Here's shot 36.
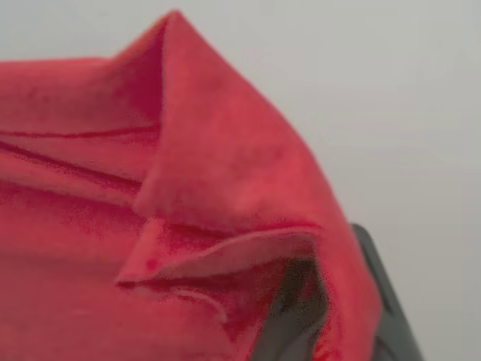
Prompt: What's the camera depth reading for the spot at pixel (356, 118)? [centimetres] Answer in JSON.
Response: {"answer_cm": 33.1}

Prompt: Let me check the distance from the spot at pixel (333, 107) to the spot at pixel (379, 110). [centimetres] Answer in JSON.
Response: {"answer_cm": 3.2}

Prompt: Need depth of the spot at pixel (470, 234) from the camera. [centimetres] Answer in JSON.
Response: {"answer_cm": 33.2}

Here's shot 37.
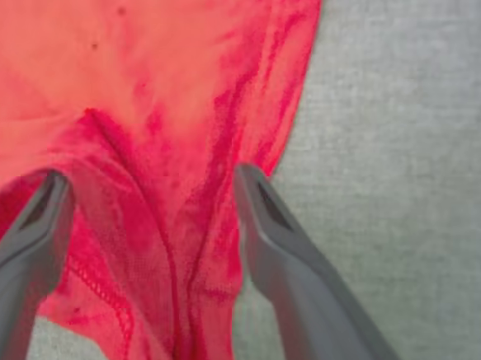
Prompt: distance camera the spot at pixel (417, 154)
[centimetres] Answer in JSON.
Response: {"answer_cm": 14.1}

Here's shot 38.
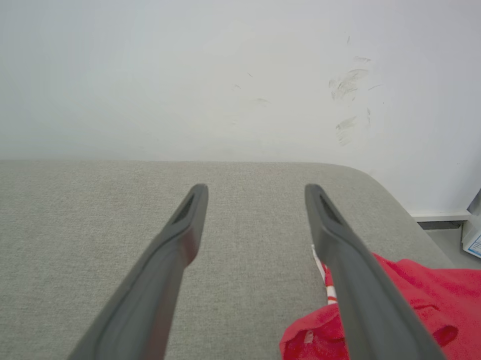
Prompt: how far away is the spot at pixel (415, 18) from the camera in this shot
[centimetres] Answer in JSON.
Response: {"answer_cm": 44.2}

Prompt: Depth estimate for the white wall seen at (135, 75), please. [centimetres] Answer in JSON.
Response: {"answer_cm": 49.4}

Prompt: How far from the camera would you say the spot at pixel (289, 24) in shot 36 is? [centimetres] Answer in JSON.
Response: {"answer_cm": 32.5}

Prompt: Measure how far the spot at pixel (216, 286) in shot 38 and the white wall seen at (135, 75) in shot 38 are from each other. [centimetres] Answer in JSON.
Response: {"answer_cm": 45.0}

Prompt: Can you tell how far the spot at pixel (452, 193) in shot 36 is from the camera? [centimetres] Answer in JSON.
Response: {"answer_cm": 32.5}

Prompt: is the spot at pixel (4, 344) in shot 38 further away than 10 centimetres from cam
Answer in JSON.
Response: {"answer": true}

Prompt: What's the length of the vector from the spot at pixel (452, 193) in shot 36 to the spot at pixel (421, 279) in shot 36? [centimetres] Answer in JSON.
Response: {"answer_cm": 7.7}

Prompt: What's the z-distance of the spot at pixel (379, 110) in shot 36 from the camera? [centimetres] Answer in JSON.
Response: {"answer_cm": 32.3}

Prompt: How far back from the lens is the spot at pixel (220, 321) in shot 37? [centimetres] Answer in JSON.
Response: {"answer_cm": 14.1}

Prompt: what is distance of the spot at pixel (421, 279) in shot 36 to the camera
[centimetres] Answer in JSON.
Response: {"answer_cm": 36.0}

